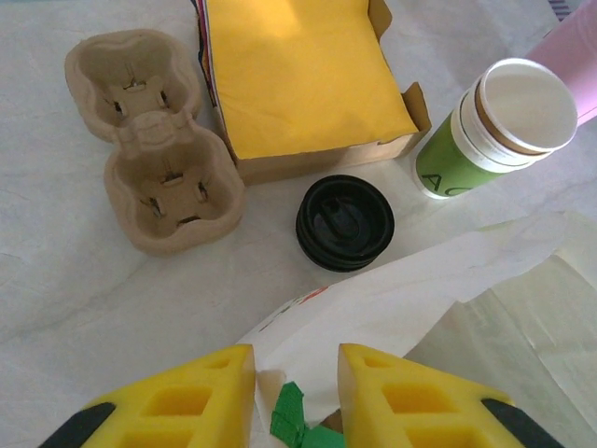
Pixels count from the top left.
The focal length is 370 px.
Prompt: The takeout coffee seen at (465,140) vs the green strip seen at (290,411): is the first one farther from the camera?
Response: yes

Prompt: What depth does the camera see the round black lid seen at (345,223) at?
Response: about 359 mm

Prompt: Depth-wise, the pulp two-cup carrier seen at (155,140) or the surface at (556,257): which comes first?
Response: the surface at (556,257)

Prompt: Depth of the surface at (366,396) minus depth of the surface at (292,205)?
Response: about -320 mm

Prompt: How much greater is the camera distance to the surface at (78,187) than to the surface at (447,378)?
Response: about 278 mm

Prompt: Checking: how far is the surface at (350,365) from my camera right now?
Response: about 77 mm

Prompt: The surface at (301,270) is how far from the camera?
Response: about 366 mm

